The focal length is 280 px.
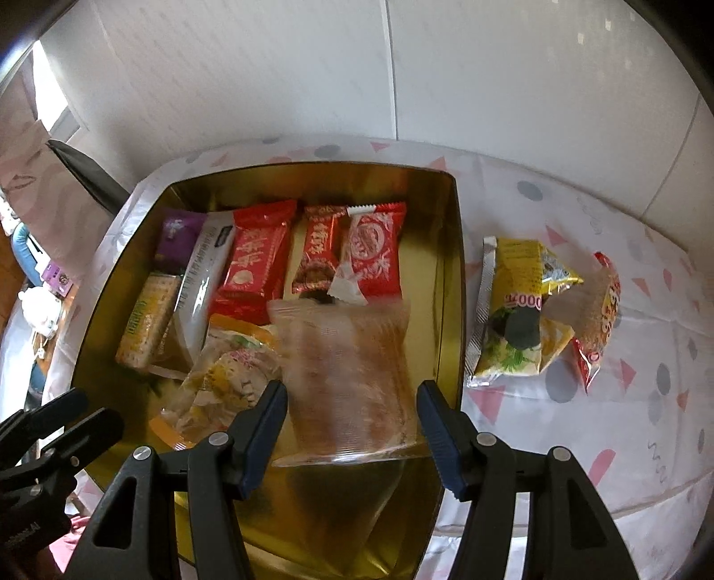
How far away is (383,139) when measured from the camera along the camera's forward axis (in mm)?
277

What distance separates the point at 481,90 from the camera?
0.190 meters

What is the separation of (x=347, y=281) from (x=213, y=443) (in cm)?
12.9

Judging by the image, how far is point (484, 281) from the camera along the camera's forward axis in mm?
179

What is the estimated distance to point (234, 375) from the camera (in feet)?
0.463

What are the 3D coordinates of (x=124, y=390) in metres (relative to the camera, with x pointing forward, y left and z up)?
(0.174, 0.207, -0.076)

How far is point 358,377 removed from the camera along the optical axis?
0.113m

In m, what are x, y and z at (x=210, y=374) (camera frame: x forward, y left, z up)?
(0.140, 0.083, -0.039)

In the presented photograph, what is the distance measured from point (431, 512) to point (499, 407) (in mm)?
85

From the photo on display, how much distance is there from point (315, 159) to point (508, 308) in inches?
9.70

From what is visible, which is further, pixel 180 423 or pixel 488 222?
pixel 488 222

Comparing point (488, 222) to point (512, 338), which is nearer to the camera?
point (512, 338)

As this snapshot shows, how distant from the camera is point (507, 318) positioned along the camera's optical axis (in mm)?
145

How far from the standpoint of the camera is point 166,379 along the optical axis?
17.6 centimetres

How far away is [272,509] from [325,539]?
1.49 inches

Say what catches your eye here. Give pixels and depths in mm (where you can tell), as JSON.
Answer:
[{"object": "gold tin tray", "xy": [451, 277]}, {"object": "yellow packet", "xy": [518, 308], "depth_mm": 142}, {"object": "red packet", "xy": [603, 321]}, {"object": "brown snack", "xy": [353, 375], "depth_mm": 114}, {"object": "white wall", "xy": [313, 72]}]

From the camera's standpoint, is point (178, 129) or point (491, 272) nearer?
point (491, 272)

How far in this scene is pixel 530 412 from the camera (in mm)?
140
